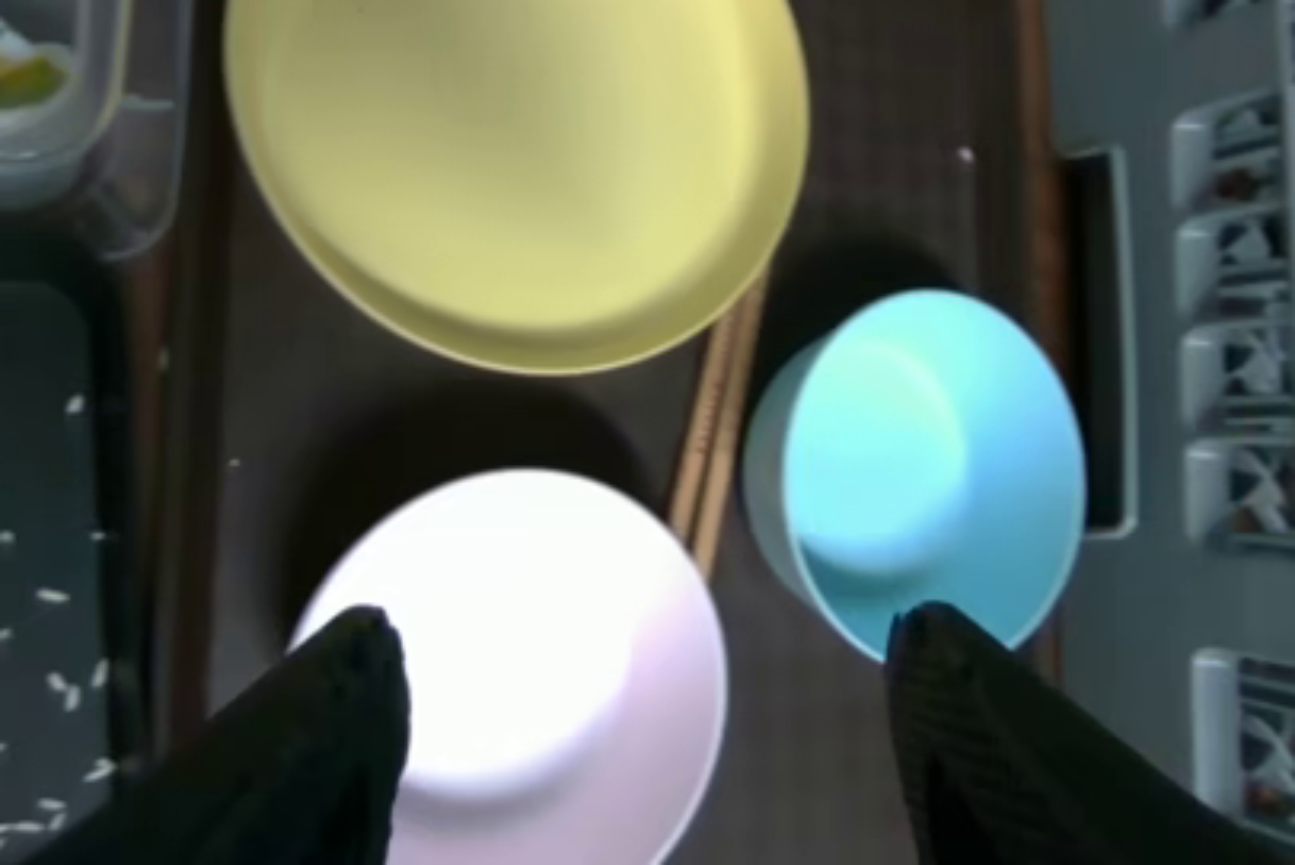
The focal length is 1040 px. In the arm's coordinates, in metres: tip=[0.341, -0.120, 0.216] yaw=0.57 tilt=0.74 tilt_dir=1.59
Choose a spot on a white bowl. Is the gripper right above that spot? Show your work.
White bowl: pixel (537, 588)
Where the gripper would land: (301, 519)
Gap right in the image: about 0.065 m
Gap up in the image: about -0.020 m
Image right, in the arm's axes = (cos(yaw), sin(yaw)) = (cos(0.57), sin(0.57)) = (0.842, 0.540)
Image up, in the arm's axes = (-sin(yaw), cos(yaw)) = (-0.540, 0.842)
Move = gap right * image right + gap up * image up = 0.065 * (0.842, 0.540) + (-0.020) * (-0.540, 0.842) = (0.066, 0.018) m
Target = tip + move = (0.341, -0.120) + (0.066, 0.018) = (0.407, -0.102) m
Distance to move = sqrt(0.066^2 + 0.018^2) = 0.068 m
Lined up (within 0.02 m)? 0.068 >= 0.02, so no
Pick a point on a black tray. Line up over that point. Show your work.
Black tray: pixel (336, 419)
Where the gripper would land: (301, 519)
Gap right in the image: about 0.008 m
Gap up in the image: about 0.028 m
Image right, in the arm's axes = (cos(yaw), sin(yaw)) = (cos(0.57), sin(0.57)) = (0.842, 0.540)
Image up, in the arm's axes = (-sin(yaw), cos(yaw)) = (-0.540, 0.842)
Move = gap right * image right + gap up * image up = 0.008 * (0.842, 0.540) + 0.028 * (-0.540, 0.842) = (-0.008, 0.028) m
Target = tip + move = (0.341, -0.120) + (-0.008, 0.028) = (0.333, -0.092) m
Distance to move = sqrt((-0.008)^2 + 0.028^2) = 0.029 m
Lined up before moving (within 0.02 m)? 0.029 >= 0.02, so no
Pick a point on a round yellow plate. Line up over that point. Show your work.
Round yellow plate: pixel (521, 87)
Where the gripper would land: (301, 519)
Gap right in the image: about 0.059 m
Gap up in the image: about 0.133 m
Image right, in the arm's axes = (cos(yaw), sin(yaw)) = (cos(0.57), sin(0.57)) = (0.842, 0.540)
Image up, in the arm's axes = (-sin(yaw), cos(yaw)) = (-0.540, 0.842)
Move = gap right * image right + gap up * image up = 0.059 * (0.842, 0.540) + 0.133 * (-0.540, 0.842) = (-0.022, 0.144) m
Target = tip + move = (0.341, -0.120) + (-0.022, 0.144) = (0.319, 0.024) m
Distance to move = sqrt((-0.022)^2 + 0.144^2) = 0.146 m
Lined up before moving (within 0.02 m)? 0.146 >= 0.02, so no
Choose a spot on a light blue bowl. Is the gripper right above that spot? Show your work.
Light blue bowl: pixel (910, 445)
Where the gripper would land: (301, 519)
Gap right in the image: about 0.212 m
Gap up in the image: about 0.022 m
Image right, in the arm's axes = (cos(yaw), sin(yaw)) = (cos(0.57), sin(0.57)) = (0.842, 0.540)
Image up, in the arm's axes = (-sin(yaw), cos(yaw)) = (-0.540, 0.842)
Move = gap right * image right + gap up * image up = 0.212 * (0.842, 0.540) + 0.022 * (-0.540, 0.842) = (0.167, 0.133) m
Target = tip + move = (0.341, -0.120) + (0.167, 0.133) = (0.508, 0.013) m
Distance to move = sqrt(0.167^2 + 0.133^2) = 0.213 m
Lined up (within 0.02 m)? 0.213 >= 0.02, so no
